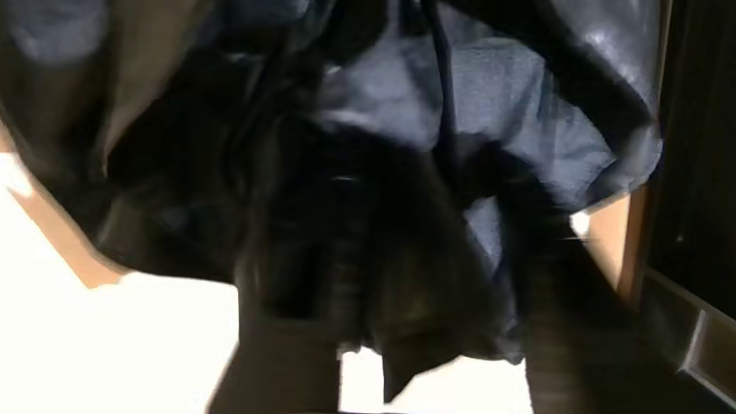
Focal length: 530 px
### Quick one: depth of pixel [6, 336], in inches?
~11.4in

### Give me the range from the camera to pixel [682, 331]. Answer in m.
~0.554m

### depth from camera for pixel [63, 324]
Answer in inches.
~11.9in

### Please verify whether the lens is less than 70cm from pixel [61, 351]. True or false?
True

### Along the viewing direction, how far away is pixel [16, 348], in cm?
~29.7cm

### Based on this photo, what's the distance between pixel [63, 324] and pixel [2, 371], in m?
~0.041m

